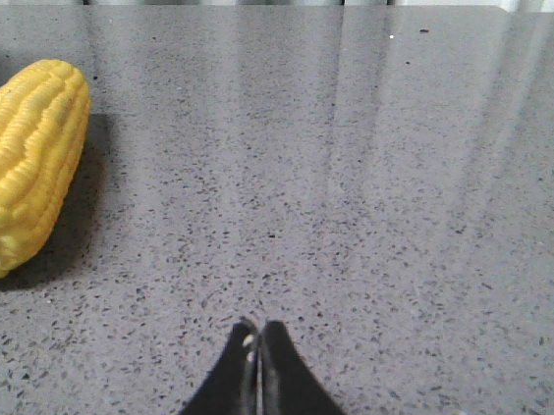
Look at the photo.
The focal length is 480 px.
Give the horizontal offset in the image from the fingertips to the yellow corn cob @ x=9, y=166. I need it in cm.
left 9.0
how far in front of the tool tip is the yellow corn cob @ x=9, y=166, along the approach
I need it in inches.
3.0
